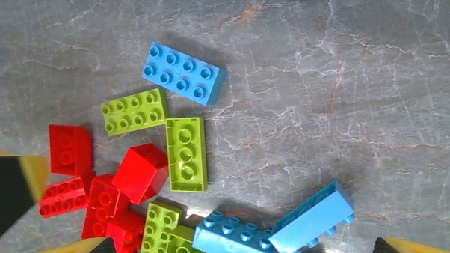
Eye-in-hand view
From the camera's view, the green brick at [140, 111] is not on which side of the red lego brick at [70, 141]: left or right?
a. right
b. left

b

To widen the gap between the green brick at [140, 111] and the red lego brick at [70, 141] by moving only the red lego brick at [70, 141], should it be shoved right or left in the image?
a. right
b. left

b

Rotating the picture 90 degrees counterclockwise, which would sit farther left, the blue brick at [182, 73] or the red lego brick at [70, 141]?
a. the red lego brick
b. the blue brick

b

